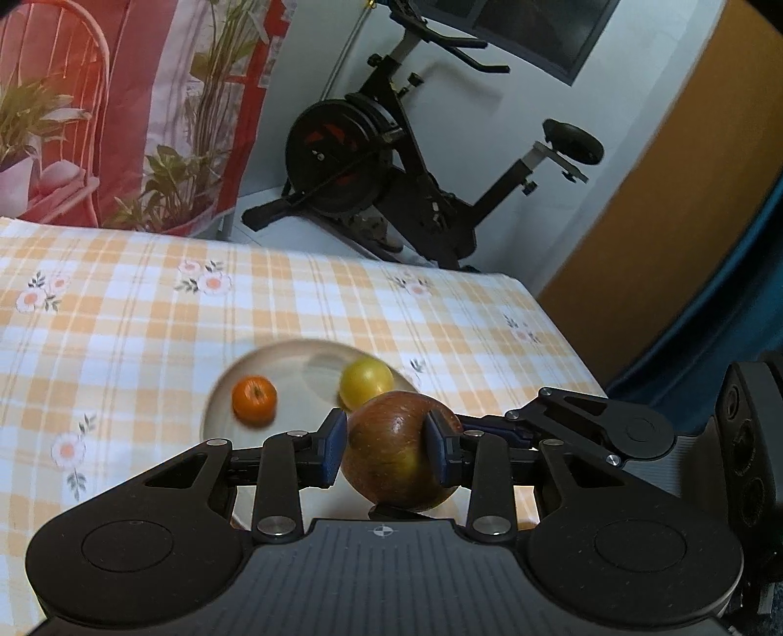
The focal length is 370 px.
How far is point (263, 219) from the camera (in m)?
1.32
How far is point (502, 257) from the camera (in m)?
1.44
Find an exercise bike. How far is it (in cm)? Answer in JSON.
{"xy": [391, 162], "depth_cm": 120.7}
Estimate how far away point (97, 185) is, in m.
0.47
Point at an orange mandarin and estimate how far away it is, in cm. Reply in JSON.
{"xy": [255, 399], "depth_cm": 25.6}
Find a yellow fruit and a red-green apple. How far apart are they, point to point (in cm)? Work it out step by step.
Yellow fruit: pixel (367, 382), depth ≈ 29.4 cm
Red-green apple: pixel (396, 455), depth ≈ 14.3 cm
Gap in the image plane ≈ 2.0 cm
Depth gap = 29.4 − 14.3 = 15.1 cm
Distance = √(gap in the image plane² + depth gap²) = √(2.0² + 15.1²) = 15.2 cm
